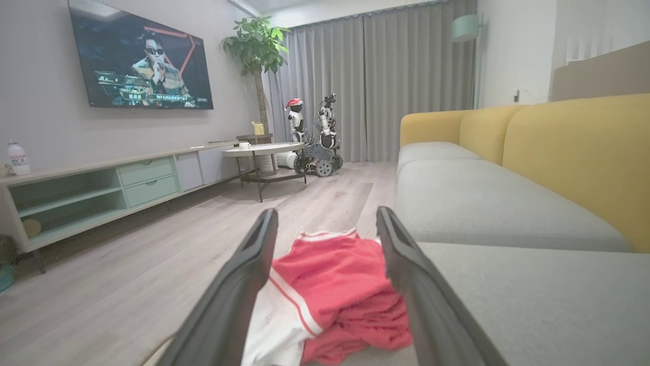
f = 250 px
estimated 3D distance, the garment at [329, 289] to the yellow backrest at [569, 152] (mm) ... 1107
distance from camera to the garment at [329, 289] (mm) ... 296
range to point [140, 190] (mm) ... 1712
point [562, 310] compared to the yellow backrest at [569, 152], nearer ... point [562, 310]
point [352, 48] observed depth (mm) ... 3493
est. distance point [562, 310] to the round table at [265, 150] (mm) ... 2034
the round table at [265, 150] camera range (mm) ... 2100
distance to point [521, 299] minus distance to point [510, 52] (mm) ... -1759
